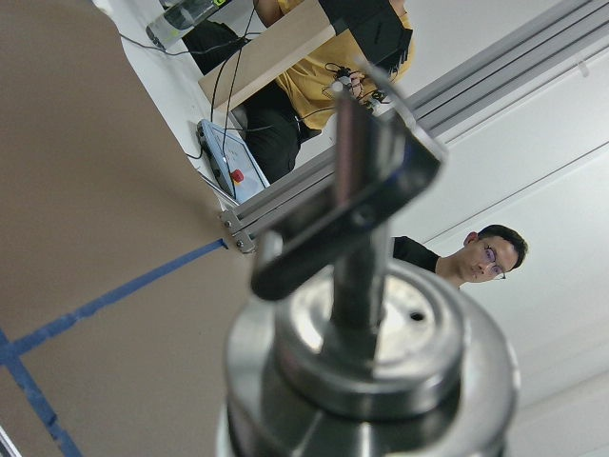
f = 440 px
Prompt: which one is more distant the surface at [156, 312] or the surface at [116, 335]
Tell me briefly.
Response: the surface at [156, 312]

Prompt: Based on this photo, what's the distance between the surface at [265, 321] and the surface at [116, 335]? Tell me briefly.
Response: approx 9.4 inches

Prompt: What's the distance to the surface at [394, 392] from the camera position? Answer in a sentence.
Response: It's roughly 5.0 inches from the lens.

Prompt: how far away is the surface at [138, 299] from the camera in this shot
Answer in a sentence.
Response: It's 15.5 inches away.

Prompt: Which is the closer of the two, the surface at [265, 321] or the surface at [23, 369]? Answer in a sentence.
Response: The surface at [265, 321] is closer to the camera.

